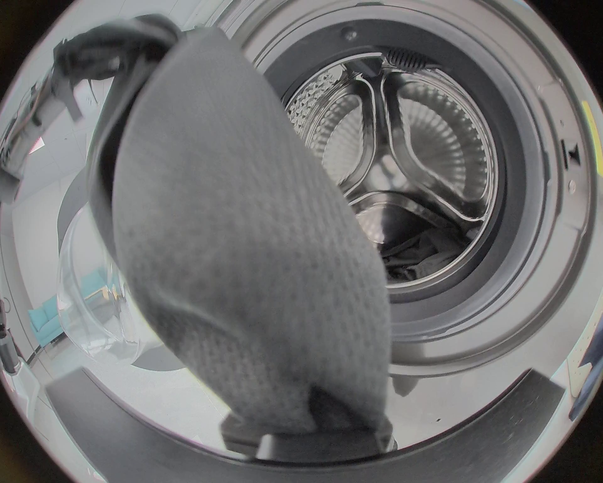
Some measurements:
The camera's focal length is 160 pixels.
Is the spot at pixel (439, 328) further away from the camera than the spot at pixel (360, 172)?

No.

Between the spot at pixel (445, 237) and the spot at pixel (447, 186), which is further from where the shot was taken?

spot at pixel (447, 186)

Tell me how far into the scene the spot at pixel (403, 144) sits, measured from the camera. [cm]

28.0

What's the camera's distance to the spot at pixel (400, 115)? [cm]

26.6

